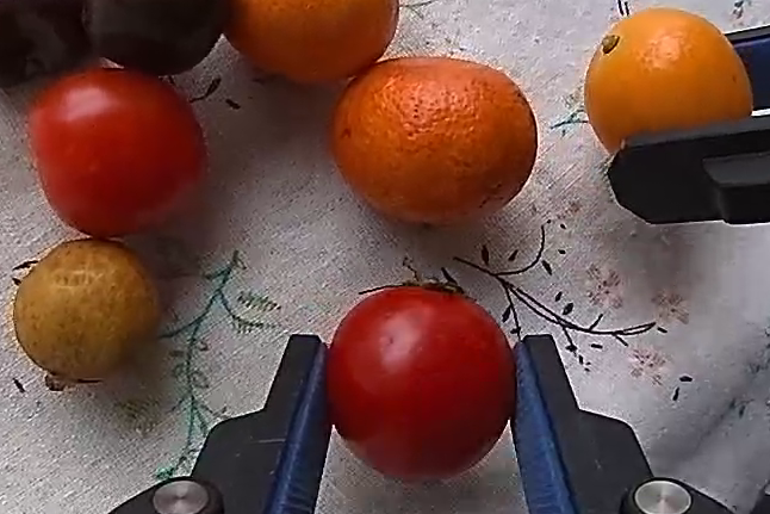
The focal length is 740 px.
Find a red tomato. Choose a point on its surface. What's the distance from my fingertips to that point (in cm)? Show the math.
Where the fingertips would meet: at (418, 365), depth ≈ 13.1 cm
Red tomato: at (421, 382), depth ≈ 10.5 cm
Ahead = object depth − fingertip depth = 10.5 − 13.1 = -2.6 cm
Right of the fingertips ≈ 0.0 cm
Down from the fingertips ≈ -0.4 cm
Distance = √(ahead² + right² + down²) = √((-2.6)² + 0.0² + (-0.4)²) = 2.6 cm
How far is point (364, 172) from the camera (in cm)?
13.3
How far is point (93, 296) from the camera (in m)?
0.11
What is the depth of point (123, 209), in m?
0.12
